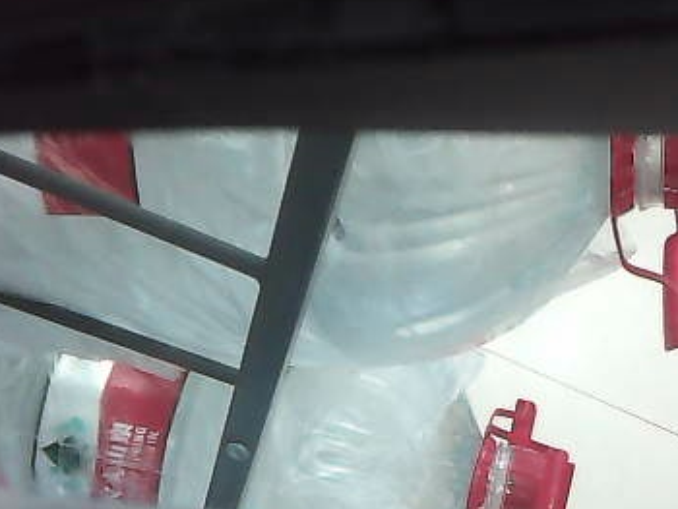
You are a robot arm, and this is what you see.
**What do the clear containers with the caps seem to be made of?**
They seem to be made of clear plastic.

**how far between pixel (x=646, y=335) and the grey metal rack at pixel (x=277, y=312)**
93.0 centimetres.

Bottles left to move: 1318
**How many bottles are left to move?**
1318 bottles

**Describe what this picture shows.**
Large clear bottles with red caps and red-and-white labels sit by a dark grey rack, with a pale tiled floor below and a dark shape across the top of the view.

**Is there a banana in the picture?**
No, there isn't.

